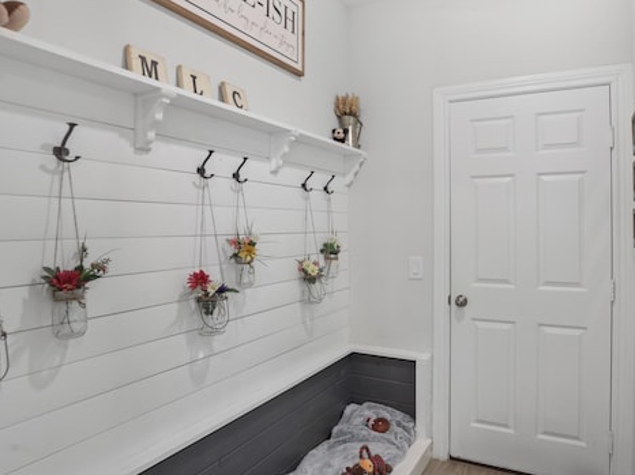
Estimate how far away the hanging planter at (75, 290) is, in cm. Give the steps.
Edges: (86, 244), (53, 333)
Physical span ≈ 26.1 cm
Span in the image = √((86 − 53)² + (333 − 244)²) = 95 px
Focal length ≈ 420 px
Depth = focal length × physical span / span in the image = 420 × 26.1 / 95 = 115.4 cm
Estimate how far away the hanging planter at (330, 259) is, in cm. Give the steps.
Edges: (333, 235), (325, 277)
Physical span ≈ 24.2 cm
Span in the image = √((333 − 325)² + (277 − 235)²) = 43 px
Depth = focal length × physical span / span in the image = 420 × 24.2 / 43 = 236.4 cm
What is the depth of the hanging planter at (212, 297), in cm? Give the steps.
Edges: (204, 270), (204, 332)
Physical span ≈ 23.4 cm
Span in the image = 332 − 270 = 62 px
Depth = focal length × physical span / span in the image = 420 × 23.4 / 62 = 158.5 cm
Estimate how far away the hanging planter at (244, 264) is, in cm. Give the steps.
Edges: (240, 235), (248, 287)
Physical span ≈ 21.6 cm
Span in the image = √((248 − 240)² + (287 − 235)²) = 53 px
Depth = focal length × physical span / span in the image = 420 × 21.6 / 53 = 171.2 cm
